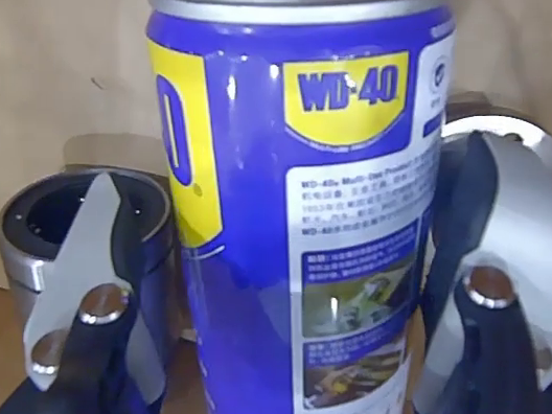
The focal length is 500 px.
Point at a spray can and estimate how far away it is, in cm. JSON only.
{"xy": [302, 36], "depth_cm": 7.4}
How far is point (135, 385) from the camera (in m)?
0.082
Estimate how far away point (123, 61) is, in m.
0.152
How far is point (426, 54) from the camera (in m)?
0.081
